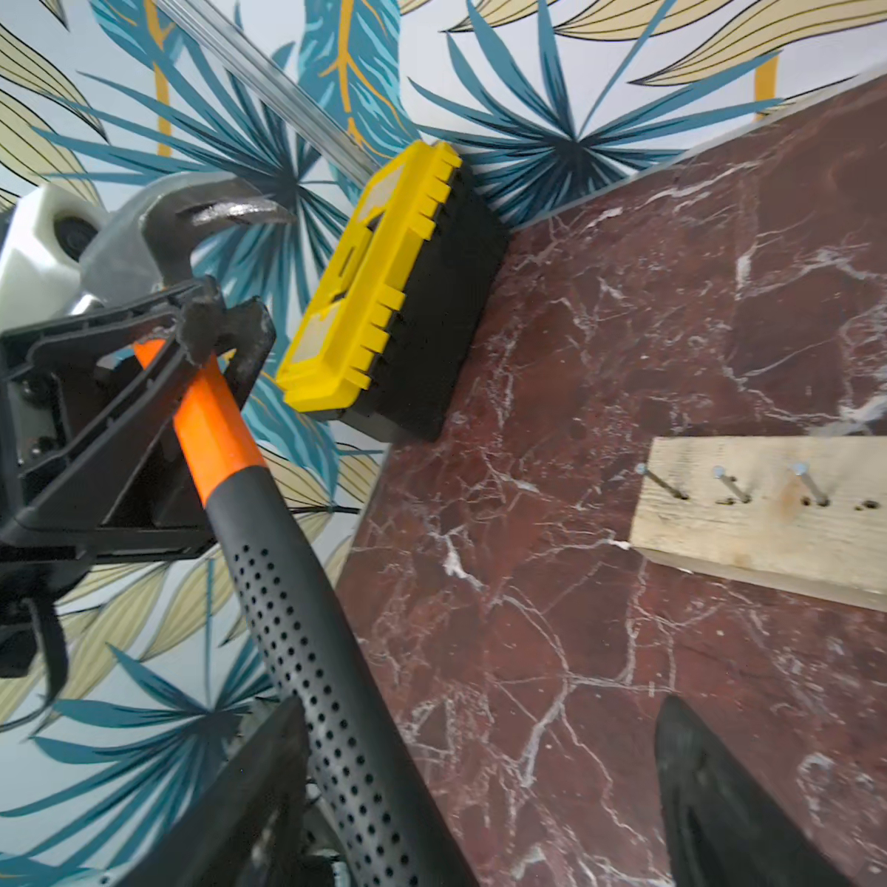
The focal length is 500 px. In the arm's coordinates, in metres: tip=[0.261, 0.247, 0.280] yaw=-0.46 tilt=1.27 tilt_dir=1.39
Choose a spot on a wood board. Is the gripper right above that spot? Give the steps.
Wood board: at (856, 530)
Going straight down, the gripper lands at: (839, 824)
Offset right in the image ≈ 0.063 m
Offset up in the image ≈ 0.112 m
Image right, in the arm's axes = (cos(yaw), sin(yaw)) = (cos(-0.46), sin(-0.46)) = (0.896, -0.444)
Image up, in the arm's axes = (-sin(yaw), cos(yaw)) = (0.444, 0.896)
Move = offset right * image right + offset up * image up = 0.063 * (0.896, -0.444) + 0.112 * (0.444, 0.896) = (0.106, 0.072) m
Target = tip + move = (0.261, 0.247) + (0.106, 0.072) = (0.367, 0.319) m
Distance to move = sqrt(0.106^2 + 0.072^2) = 0.128 m
Lined up (within 0.02 m)? 0.128 >= 0.02, so no
